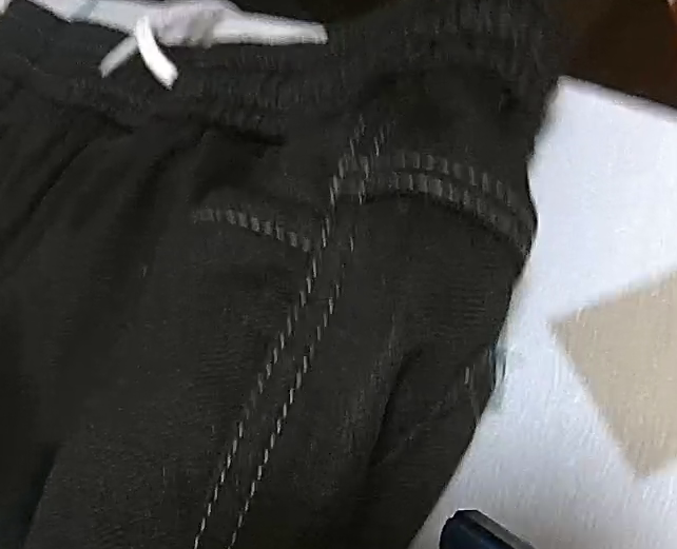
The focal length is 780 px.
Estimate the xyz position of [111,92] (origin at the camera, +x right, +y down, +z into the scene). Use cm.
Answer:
(-9.3, -7.8, 31.2)

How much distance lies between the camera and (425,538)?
16.9 centimetres

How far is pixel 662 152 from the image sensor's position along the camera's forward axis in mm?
203

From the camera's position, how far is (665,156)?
0.202m

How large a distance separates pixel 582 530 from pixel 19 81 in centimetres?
33.0

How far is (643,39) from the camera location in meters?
0.601

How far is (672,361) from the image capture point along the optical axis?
0.554 feet

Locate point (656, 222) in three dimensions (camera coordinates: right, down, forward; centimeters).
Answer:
(8.4, -1.4, 19.2)

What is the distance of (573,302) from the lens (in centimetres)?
19.0

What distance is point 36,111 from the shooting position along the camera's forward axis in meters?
0.342

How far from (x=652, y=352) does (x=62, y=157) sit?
247 millimetres

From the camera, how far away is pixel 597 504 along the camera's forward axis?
6.21 inches
